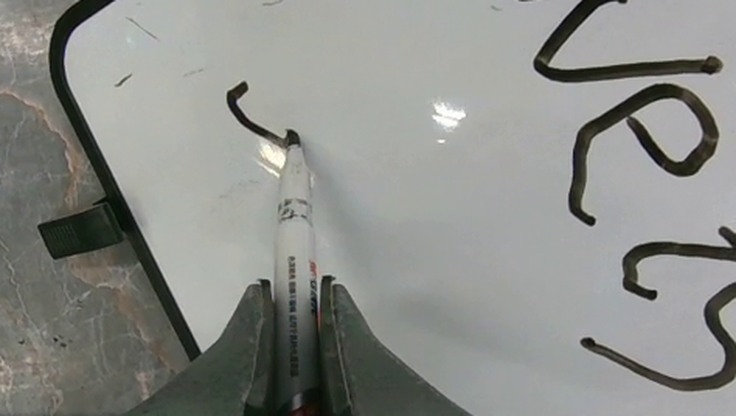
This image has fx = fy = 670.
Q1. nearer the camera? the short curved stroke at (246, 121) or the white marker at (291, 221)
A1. Closer: the white marker

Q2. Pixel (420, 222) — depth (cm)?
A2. Looks like 18.1 cm.

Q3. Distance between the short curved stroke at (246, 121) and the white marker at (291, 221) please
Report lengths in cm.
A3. Looks like 4.1 cm.

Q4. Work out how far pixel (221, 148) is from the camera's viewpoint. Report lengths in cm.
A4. 19.2 cm from the camera.

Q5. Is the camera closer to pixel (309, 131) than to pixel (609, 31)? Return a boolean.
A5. false

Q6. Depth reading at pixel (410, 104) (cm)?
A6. Approximately 17.3 cm.

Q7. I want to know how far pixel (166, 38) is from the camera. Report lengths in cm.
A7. About 18.6 cm from the camera.

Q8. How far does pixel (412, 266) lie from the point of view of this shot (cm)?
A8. Maybe 18.5 cm.

